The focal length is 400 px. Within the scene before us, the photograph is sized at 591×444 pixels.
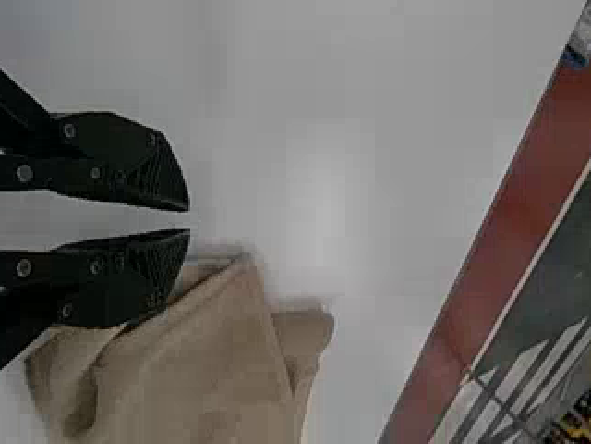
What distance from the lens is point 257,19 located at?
0.24m

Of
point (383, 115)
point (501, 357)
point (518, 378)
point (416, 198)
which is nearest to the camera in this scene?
point (383, 115)

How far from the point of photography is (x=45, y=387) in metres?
0.30

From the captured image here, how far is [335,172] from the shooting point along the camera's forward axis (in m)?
0.34

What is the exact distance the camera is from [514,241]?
249.1 centimetres

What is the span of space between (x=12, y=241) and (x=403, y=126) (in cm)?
29.7

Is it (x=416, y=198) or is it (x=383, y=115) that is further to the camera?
(x=416, y=198)

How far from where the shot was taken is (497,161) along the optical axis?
17.40 inches

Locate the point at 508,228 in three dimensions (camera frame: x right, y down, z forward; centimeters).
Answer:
(130.1, 3.9, 234.4)

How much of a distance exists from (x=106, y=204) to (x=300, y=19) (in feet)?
0.56

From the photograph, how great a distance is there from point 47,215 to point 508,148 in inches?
17.43

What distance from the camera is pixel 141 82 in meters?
0.23

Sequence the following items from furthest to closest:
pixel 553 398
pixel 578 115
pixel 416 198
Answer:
pixel 553 398 > pixel 578 115 > pixel 416 198

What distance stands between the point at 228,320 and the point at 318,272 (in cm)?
10.0

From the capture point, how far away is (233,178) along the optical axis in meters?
0.30

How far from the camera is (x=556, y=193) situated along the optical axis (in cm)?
241.7

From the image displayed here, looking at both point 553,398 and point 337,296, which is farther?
point 553,398

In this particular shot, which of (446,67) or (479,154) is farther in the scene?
(479,154)

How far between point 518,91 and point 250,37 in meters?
0.29

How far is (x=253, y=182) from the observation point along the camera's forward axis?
0.30 m

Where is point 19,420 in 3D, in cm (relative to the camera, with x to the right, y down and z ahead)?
(-21.2, 15.3, 32.2)

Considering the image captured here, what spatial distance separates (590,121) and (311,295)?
248.7 centimetres

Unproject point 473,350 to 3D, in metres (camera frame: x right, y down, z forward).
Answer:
(1.474, 1.061, 3.200)
